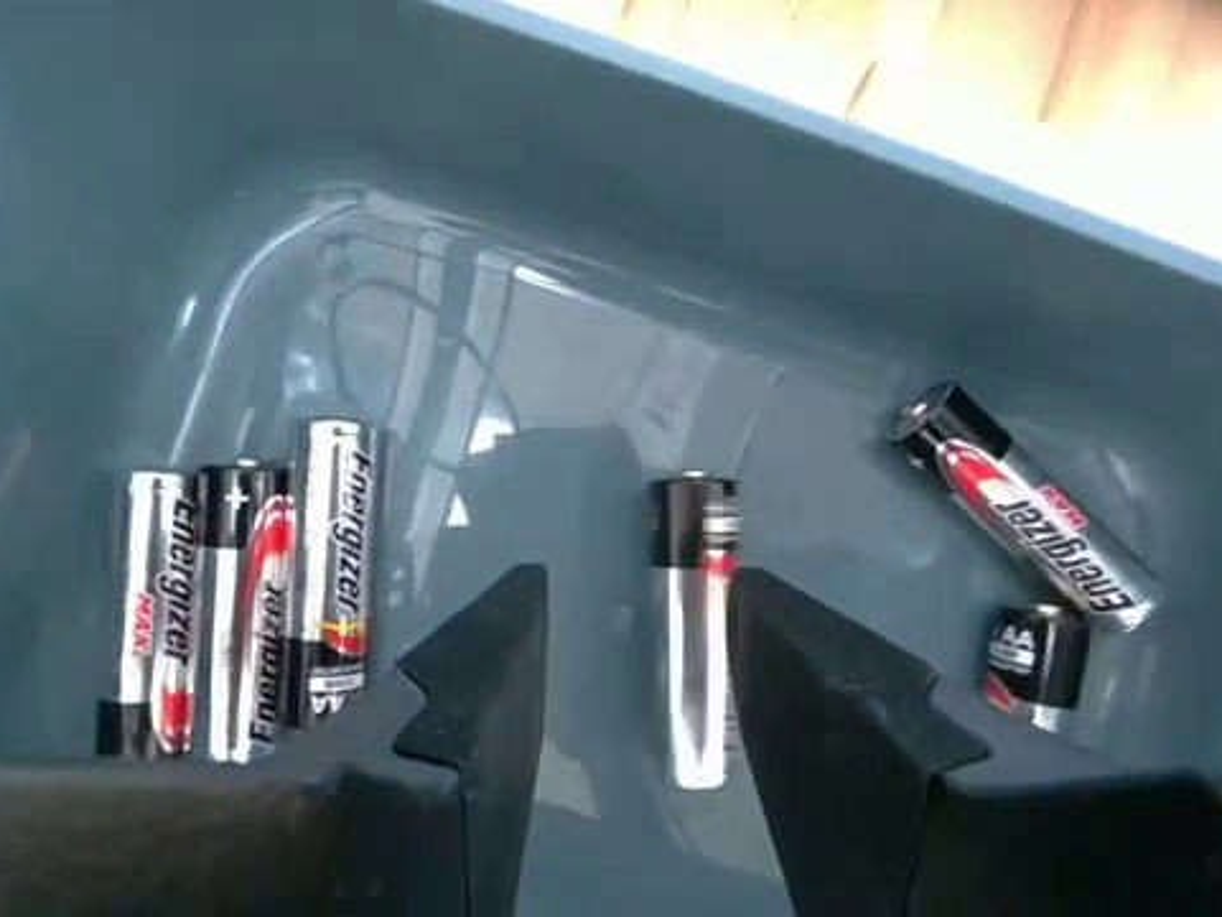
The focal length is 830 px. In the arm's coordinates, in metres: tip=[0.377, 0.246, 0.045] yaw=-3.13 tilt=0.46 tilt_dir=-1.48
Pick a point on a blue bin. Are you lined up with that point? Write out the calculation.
Blue bin: at (26, 332)
Where the gripper would land: (635, 599)
Offset right in the picture ≈ -0.083 m
Offset up in the picture ≈ 0.037 m
Picture right, in the arm's axes = (cos(yaw), sin(yaw)) = (cos(-3.13), sin(-3.13)) = (-1.000, -0.012)
Picture up, in the arm's axes = (-sin(yaw), cos(yaw)) = (0.012, -1.000)
Move = offset right · picture right + offset up · picture up = -0.083 · (-1.000, -0.012) + 0.037 · (0.012, -1.000) = (0.083, -0.036) m
New position = tip + move = (0.377, 0.246) + (0.083, -0.036) = (0.460, 0.210) m
Distance to move = √(0.083² + (-0.036)²) = 0.090 m
Lined up (within 0.02 m)? 0.090 ≥ 0.02, so no
